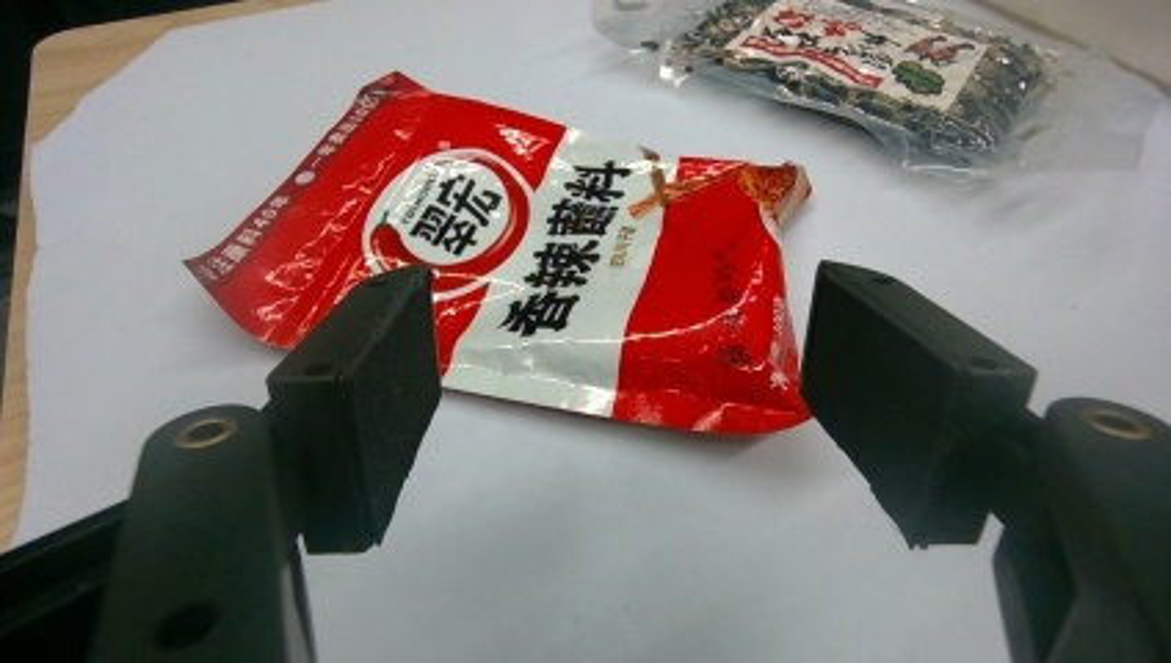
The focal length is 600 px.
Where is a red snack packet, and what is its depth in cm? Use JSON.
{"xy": [600, 247], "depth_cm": 23.5}
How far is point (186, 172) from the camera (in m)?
0.28
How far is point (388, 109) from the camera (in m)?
0.28
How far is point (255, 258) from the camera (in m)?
0.22
